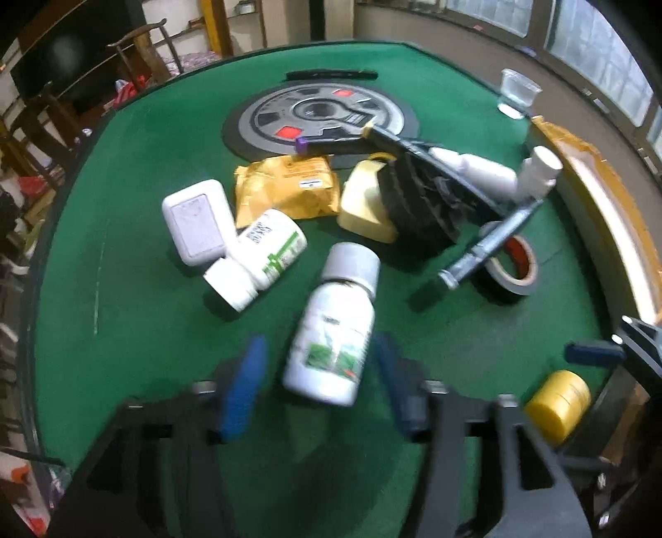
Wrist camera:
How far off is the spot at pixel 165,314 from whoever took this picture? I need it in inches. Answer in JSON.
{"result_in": 5.7}
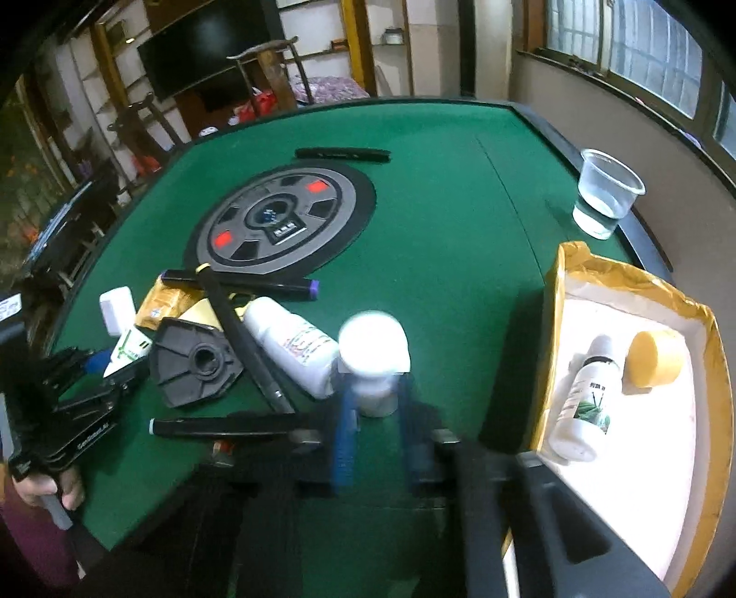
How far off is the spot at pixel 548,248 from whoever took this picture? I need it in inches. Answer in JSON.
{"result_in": 8.6}
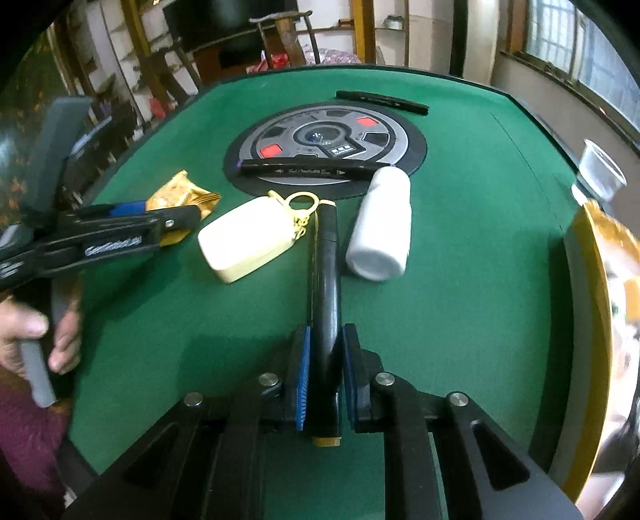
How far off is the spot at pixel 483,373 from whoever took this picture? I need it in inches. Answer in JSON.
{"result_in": 4.5}
